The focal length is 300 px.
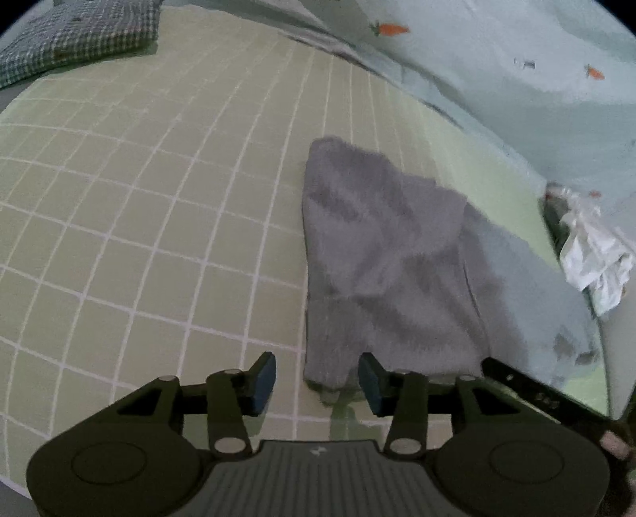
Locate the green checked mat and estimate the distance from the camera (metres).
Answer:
(158, 198), 0.210 metres

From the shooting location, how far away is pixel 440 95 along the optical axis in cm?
51.5

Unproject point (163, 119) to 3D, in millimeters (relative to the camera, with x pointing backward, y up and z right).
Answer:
(-238, 167, -156)

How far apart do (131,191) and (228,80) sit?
0.696ft

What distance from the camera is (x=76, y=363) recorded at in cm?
14.2

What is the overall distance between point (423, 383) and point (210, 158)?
254 millimetres

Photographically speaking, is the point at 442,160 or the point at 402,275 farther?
the point at 442,160

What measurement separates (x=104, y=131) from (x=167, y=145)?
0.074 meters

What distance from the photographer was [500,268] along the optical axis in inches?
15.28

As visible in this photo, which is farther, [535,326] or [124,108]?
[535,326]

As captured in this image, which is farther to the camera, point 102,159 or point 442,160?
point 442,160

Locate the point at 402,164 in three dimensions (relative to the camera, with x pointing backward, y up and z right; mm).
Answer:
(-372, 163, 116)

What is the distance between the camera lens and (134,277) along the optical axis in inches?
7.14

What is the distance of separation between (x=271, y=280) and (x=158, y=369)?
0.108 meters

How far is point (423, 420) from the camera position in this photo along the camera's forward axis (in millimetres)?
71

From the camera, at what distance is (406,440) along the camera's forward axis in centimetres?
6.2

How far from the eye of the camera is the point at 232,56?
12.90 inches

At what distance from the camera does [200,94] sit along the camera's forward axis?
27.2 centimetres
